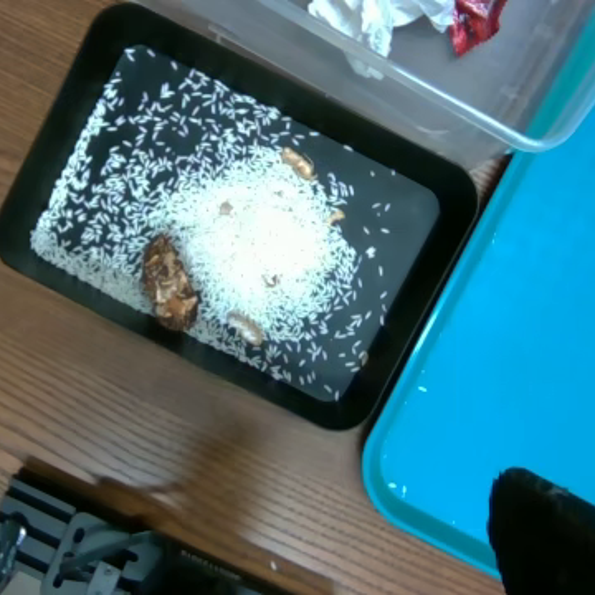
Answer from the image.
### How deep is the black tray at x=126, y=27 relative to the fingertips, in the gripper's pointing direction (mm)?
Approx. 326 mm.

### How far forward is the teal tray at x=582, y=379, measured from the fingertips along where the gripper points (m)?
About 0.238 m along the axis.

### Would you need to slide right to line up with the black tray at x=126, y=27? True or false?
false

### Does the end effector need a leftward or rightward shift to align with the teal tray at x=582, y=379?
Should be right.

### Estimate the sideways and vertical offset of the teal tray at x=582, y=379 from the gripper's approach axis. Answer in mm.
Shift 241 mm right and 141 mm down.

